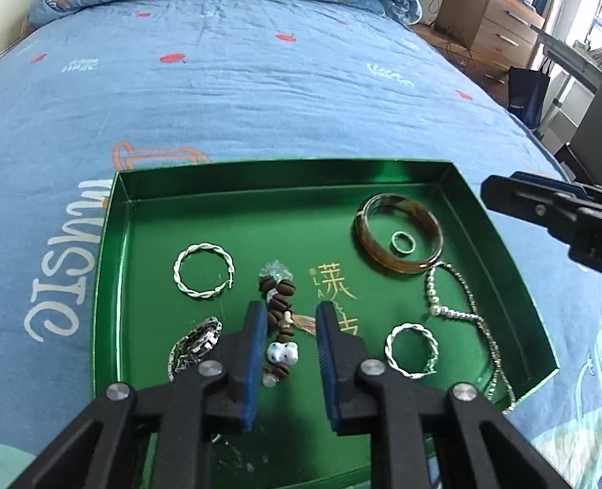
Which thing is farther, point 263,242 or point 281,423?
point 263,242

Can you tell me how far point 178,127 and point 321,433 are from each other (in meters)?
0.301

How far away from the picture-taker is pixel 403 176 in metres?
0.271

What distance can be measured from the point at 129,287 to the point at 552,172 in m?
0.658

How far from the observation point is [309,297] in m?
0.201

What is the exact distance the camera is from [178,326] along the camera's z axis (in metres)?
0.174

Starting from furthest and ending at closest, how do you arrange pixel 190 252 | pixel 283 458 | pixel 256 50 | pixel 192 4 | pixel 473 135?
pixel 192 4 > pixel 256 50 > pixel 473 135 > pixel 190 252 > pixel 283 458

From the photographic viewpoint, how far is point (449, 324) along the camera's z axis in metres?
0.207

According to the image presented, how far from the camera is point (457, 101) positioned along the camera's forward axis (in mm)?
495

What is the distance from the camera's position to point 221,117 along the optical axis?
1.014ft

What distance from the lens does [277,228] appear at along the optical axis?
228 mm

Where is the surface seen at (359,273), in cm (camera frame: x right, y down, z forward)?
(4.2, 2.1, 21.8)

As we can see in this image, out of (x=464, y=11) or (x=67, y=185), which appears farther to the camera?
(x=464, y=11)

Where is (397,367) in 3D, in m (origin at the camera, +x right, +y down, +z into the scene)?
(0.062, 0.080, 0.180)

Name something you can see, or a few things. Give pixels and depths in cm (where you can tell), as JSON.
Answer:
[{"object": "bed", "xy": [246, 92], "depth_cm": 35.2}, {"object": "brown bead bracelet", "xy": [281, 317]}, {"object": "green tray", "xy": [286, 177], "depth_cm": 24.0}]

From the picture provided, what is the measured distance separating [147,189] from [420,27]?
170.5cm

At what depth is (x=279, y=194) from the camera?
245mm

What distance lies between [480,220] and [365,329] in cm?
15.1
